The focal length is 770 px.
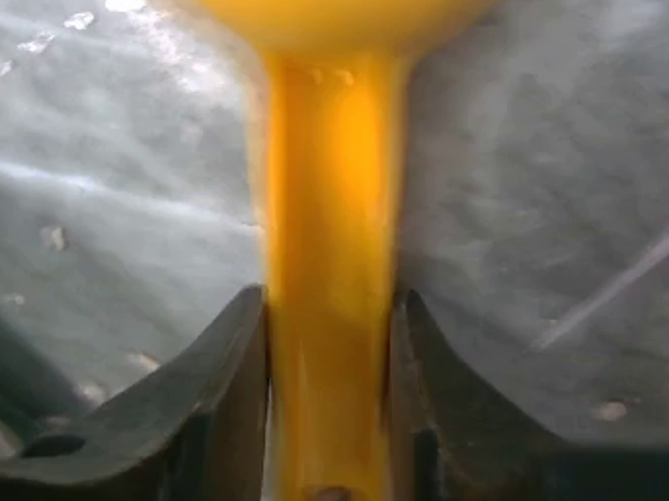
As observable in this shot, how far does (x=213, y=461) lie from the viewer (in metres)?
0.087

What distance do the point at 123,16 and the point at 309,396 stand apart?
0.254 feet

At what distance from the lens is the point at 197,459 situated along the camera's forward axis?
80 millimetres

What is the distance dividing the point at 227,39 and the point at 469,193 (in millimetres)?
52

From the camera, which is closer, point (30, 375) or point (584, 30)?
point (584, 30)

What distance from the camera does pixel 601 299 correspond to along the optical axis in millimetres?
146

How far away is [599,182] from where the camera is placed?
5.41 inches

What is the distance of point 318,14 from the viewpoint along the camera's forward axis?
104 millimetres

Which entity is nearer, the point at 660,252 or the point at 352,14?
the point at 352,14

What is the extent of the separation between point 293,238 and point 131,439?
0.061 meters

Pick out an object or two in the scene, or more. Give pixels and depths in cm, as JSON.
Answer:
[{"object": "yellow-orange scoop", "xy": [328, 334], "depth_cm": 14.0}]

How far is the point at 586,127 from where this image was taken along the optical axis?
0.134m

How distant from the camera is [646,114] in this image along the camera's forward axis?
0.432 feet

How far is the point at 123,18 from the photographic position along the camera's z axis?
0.455 ft

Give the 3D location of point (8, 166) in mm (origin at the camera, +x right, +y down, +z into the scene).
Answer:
(-65, -17, 153)

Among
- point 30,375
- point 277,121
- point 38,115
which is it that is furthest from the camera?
point 30,375

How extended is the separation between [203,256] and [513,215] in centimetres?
6.1

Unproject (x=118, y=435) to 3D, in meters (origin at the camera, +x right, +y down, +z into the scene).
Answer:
(-0.022, 0.019, 0.080)
